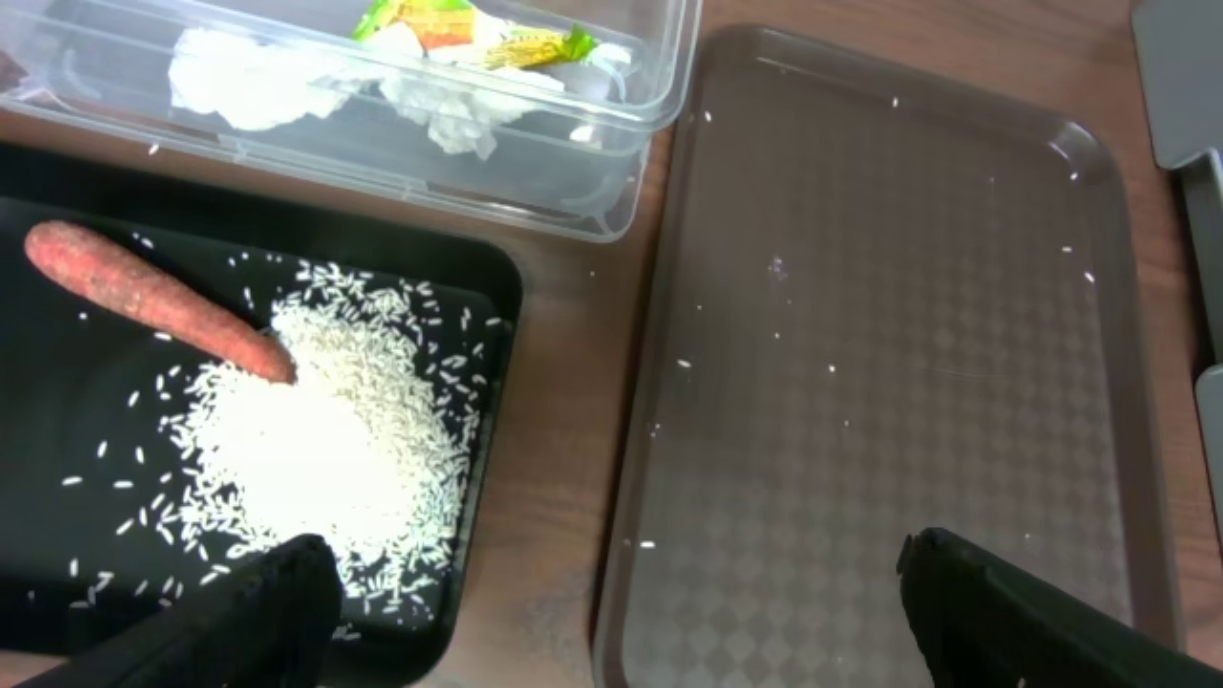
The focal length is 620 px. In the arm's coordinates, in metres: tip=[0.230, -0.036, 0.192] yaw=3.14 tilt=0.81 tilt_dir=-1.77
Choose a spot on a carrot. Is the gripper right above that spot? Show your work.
Carrot: pixel (86, 264)
Where the gripper would land: (524, 559)
Offset right in the picture ≈ -0.195 m
Offset up in the picture ≈ 0.118 m
Picture right, in the arm's axes = (cos(yaw), sin(yaw)) = (cos(3.14), sin(3.14)) = (-1.000, 0.002)
Picture up, in the arm's axes = (-sin(yaw), cos(yaw)) = (-0.002, -1.000)
Move = offset right × picture right + offset up × picture up = -0.195 × (-1.000, 0.002) + 0.118 × (-0.002, -1.000) = (0.195, -0.118) m
Goal = tip + move = (0.230, -0.036) + (0.195, -0.118) = (0.425, -0.154) m
Length of the move = √(0.195² + (-0.118)²) = 0.228 m
Lined up (within 0.02 m)? 0.228 ≥ 0.02, so no
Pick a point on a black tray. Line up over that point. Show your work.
Black tray: pixel (79, 362)
Where the gripper would land: (524, 559)
Offset right in the picture ≈ -0.202 m
Offset up in the picture ≈ 0.081 m
Picture right, in the arm's axes = (cos(yaw), sin(yaw)) = (cos(3.14), sin(3.14)) = (-1.000, 0.002)
Picture up, in the arm's axes = (-sin(yaw), cos(yaw)) = (-0.002, -1.000)
Move = offset right × picture right + offset up × picture up = -0.202 × (-1.000, 0.002) + 0.081 × (-0.002, -1.000) = (0.202, -0.081) m
Goal = tip + move = (0.230, -0.036) + (0.202, -0.081) = (0.432, -0.117) m
Length of the move = √(0.202² + (-0.081)²) = 0.218 m
Lined up before moving (within 0.02 m)? 0.218 ≥ 0.02, so no
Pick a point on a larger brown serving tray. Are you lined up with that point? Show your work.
Larger brown serving tray: pixel (893, 379)
Where the gripper would land: (524, 559)
Offset right in the picture ≈ 0.199 m
Offset up in the picture ≈ 0.096 m
Picture right, in the arm's axes = (cos(yaw), sin(yaw)) = (cos(3.14), sin(3.14)) = (-1.000, 0.002)
Picture up, in the arm's axes = (-sin(yaw), cos(yaw)) = (-0.002, -1.000)
Move = offset right × picture right + offset up × picture up = 0.199 × (-1.000, 0.002) + 0.096 × (-0.002, -1.000) = (-0.199, -0.096) m
Goal = tip + move = (0.230, -0.036) + (-0.199, -0.096) = (0.031, -0.132) m
Length of the move = √((-0.199)² + (-0.096)²) = 0.221 m
Lined up (within 0.02 m)? 0.221 ≥ 0.02, so no
